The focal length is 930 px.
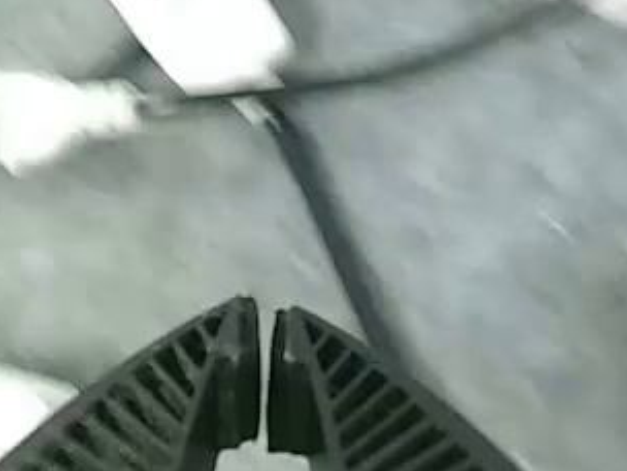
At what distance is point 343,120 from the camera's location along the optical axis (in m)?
0.222

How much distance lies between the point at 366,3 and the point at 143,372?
14.0cm

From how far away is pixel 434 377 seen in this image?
202 mm

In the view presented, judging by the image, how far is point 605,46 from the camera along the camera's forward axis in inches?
8.29

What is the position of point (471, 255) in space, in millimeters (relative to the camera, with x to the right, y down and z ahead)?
(35, 4, 206)

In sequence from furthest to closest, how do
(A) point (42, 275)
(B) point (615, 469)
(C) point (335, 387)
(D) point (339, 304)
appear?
(A) point (42, 275) > (D) point (339, 304) > (B) point (615, 469) > (C) point (335, 387)

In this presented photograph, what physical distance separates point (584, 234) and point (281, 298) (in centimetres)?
6.9

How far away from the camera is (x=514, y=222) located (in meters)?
0.206

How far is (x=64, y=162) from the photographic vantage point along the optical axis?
0.777ft

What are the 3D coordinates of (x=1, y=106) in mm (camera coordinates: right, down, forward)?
(-76, -31, 226)

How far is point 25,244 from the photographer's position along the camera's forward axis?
234mm

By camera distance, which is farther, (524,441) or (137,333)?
(137,333)

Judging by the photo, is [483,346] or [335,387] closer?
[335,387]

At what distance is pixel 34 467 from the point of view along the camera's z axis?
9.6 cm

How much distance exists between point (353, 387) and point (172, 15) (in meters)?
0.127

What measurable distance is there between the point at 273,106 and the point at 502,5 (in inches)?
2.37

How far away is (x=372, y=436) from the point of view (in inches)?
4.09

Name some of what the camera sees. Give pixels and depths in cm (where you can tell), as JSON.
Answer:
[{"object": "loose two-prong plug", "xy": [52, 118], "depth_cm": 22.0}, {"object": "black cable", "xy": [328, 224]}]
